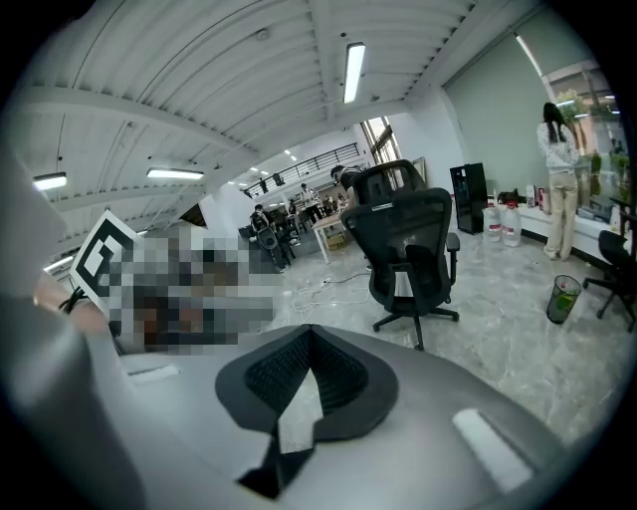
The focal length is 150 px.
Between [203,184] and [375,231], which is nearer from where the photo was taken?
[375,231]

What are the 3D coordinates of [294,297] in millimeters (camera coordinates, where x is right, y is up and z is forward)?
(-338, -670, 2130)

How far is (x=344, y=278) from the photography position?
2.13 metres

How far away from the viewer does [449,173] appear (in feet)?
7.14

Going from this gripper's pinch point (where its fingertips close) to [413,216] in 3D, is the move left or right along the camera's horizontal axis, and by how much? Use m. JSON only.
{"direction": "right", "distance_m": 0.417}

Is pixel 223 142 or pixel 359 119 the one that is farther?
pixel 359 119

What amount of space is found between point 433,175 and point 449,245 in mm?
3169

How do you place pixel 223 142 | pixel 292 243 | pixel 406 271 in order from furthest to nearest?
pixel 292 243, pixel 223 142, pixel 406 271

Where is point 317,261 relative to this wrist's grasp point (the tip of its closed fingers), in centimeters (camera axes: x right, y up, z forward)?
(0.2, -15.6, 305.4)

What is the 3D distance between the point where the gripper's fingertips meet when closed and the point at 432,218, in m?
0.67

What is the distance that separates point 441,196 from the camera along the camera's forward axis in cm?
44.7

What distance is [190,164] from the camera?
6.963ft

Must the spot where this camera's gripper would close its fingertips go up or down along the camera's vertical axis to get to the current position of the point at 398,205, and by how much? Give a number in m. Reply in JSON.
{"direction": "up", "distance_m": 0.236}

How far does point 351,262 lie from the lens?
251.4 centimetres

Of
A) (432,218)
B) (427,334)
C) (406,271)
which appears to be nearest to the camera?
(432,218)

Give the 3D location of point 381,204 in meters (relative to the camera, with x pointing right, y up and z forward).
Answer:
(0.261, 0.190, 0.565)

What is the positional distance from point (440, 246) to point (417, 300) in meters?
0.31

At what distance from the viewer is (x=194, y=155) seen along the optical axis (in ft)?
6.50

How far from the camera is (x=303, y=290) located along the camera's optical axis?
221.7cm

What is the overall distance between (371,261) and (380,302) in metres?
0.28

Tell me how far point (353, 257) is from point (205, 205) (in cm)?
430.7

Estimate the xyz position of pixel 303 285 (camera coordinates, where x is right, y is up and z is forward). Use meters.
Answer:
(-0.229, -0.547, 2.384)

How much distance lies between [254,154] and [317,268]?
3.00 m

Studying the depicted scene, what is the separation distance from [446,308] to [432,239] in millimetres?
863

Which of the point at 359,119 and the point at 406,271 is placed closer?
the point at 406,271

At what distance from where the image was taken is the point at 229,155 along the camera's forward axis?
256.2 cm

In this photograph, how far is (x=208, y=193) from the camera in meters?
3.46
